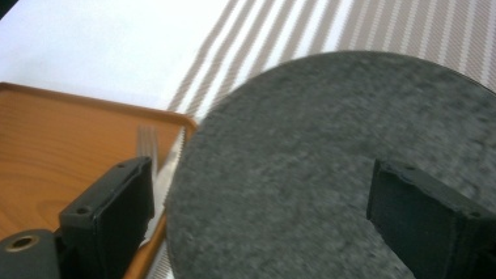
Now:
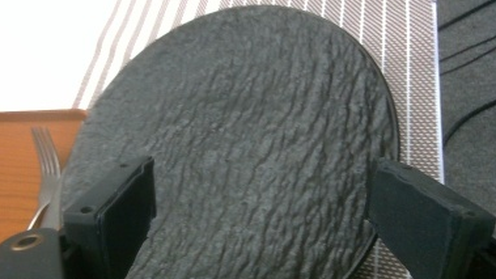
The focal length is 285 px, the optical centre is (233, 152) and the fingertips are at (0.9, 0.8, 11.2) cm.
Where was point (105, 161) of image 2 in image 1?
[211, 175]
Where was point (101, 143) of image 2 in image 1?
[209, 156]
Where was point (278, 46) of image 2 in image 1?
[417, 100]
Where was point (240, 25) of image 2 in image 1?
[374, 69]
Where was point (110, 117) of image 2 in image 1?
[221, 131]
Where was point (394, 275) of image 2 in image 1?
out of view
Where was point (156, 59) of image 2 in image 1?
[276, 84]
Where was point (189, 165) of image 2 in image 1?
[306, 200]
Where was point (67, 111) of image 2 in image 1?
[167, 113]
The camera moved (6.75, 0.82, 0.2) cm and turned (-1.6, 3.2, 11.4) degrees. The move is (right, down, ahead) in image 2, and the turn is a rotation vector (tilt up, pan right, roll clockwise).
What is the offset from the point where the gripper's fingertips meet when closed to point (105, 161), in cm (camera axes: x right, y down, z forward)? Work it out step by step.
Match in image 1: (211, 175)
Lens distortion: small
Corrected for the turn = (211, 175) rotated by (1.6, -3.2, -11.4) degrees = (199, 173)
Parallax in x = 199 - 105 = 94 px
Pixels from centre = 199 - 233 = -34 px
Depth = (focal length * move right - pixels from centre * move ahead) / parallax = (285 * 6.75 - (-34) * 0.2) / 94 = (1923.75 - (-6.8)) / 94 = 1930.55 / 94 = 20.5 cm
Right of the camera = (x - centre x) * depth / focal length = (105 - 233) * 20.5 / 285 = -9.2 cm
Down from the camera = (y - centre y) * depth / focal length = (161 - 152) * 20.5 / 285 = 0.6 cm
From the fingertips = (right, down, depth) - fingertips = (-9.2, 0.6, 20.5) - (0.9, 0.8, 11.2) = (-10.1, -0.2, 9.3) cm
Between the fingers? no
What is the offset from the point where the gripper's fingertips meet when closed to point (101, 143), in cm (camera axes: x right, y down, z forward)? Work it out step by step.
Match in image 1: (209, 156)
Lens distortion: small
Corrected for the turn = (209, 156) rotated by (1.6, -3.2, -11.4) degrees = (193, 154)
Parallax in x = 193 - 101 = 92 px
Pixels from centre = 193 - 233 = -40 px
Depth = (focal length * move right - pixels from centre * move ahead) / parallax = (285 * 6.75 - (-40) * 0.2) / 92 = (1923.75 - (-8)) / 92 = 1931.75 / 92 = 21.0 cm
Right of the camera = (x - centre x) * depth / focal length = (101 - 233) * 21.0 / 285 = -9.7 cm
Down from the camera = (y - centre y) * depth / focal length = (143 - 152) * 21.0 / 285 = -0.7 cm
From the fingertips = (right, down, depth) - fingertips = (-9.7, -0.7, 21.0) - (0.9, 0.8, 11.2) = (-10.6, -1.5, 9.8) cm
Between the fingers? no
